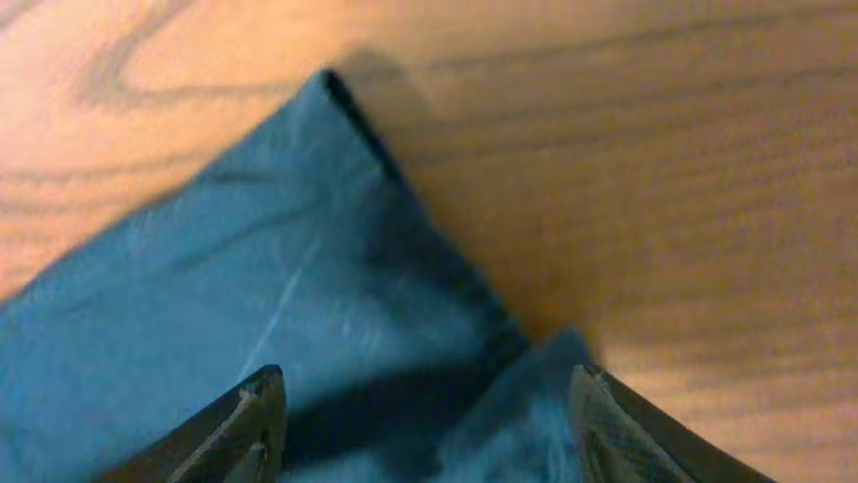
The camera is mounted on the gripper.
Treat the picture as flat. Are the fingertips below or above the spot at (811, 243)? Below
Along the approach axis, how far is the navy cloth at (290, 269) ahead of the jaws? 5.8 cm
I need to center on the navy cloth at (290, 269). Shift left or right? Left
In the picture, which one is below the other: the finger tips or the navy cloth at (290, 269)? The finger tips
